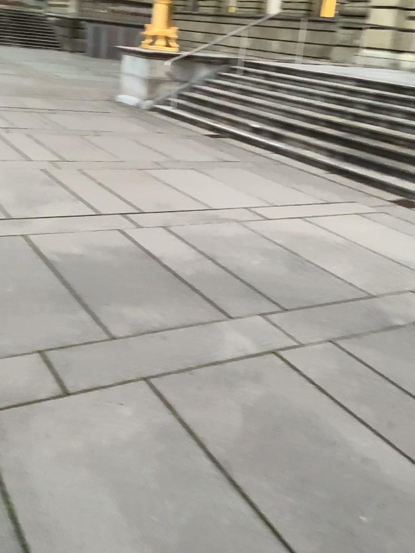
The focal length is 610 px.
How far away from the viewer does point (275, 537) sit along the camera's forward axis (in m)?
2.01

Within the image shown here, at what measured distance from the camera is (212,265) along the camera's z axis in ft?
14.0

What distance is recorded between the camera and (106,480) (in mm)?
2154

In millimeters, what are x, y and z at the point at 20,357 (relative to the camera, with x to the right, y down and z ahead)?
(-872, 376, 2862)

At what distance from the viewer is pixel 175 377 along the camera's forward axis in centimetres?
285

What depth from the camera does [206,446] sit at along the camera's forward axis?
2.40 m

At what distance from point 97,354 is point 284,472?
1.10 meters

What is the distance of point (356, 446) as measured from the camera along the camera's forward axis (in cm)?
251

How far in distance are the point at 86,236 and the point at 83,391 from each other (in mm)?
2043

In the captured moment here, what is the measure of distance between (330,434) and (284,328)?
98cm

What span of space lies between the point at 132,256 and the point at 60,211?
106 centimetres

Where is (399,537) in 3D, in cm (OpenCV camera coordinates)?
(64, 87, 207)

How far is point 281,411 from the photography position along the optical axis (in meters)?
2.68

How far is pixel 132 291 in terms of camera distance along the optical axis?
3.71 m

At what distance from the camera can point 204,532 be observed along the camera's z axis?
2.00m

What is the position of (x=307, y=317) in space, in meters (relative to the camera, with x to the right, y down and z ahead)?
(0.60, 0.24, 3.64)
